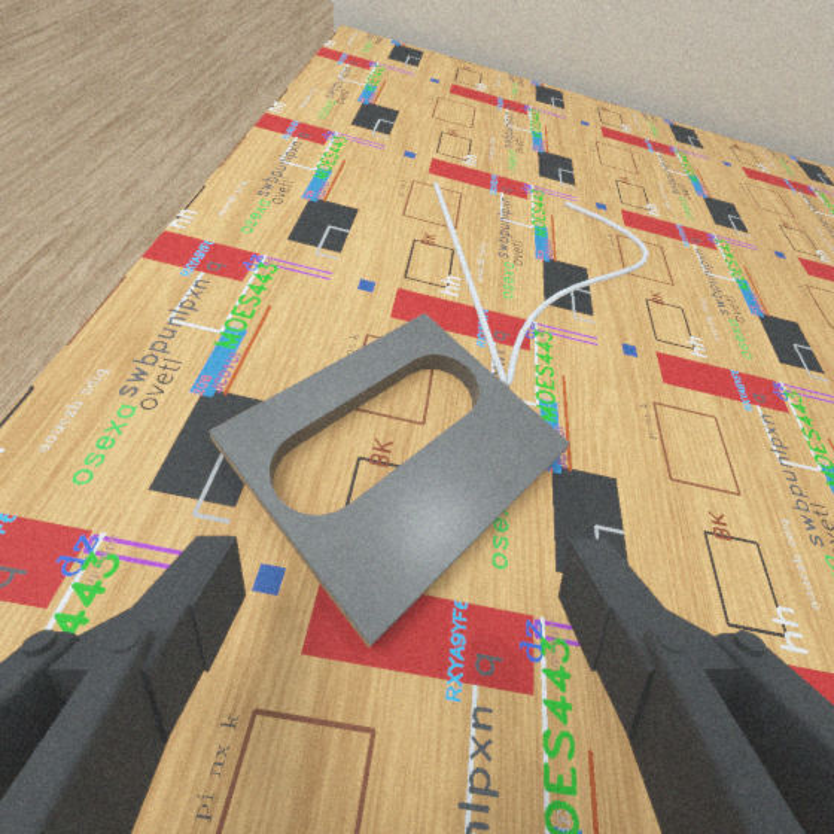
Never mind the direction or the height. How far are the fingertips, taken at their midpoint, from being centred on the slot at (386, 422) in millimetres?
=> 64 millimetres
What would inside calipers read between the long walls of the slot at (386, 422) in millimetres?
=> 36 millimetres
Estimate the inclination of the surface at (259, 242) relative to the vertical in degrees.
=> 90 degrees
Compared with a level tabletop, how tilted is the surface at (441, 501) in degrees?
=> 0 degrees
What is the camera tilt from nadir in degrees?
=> 34 degrees
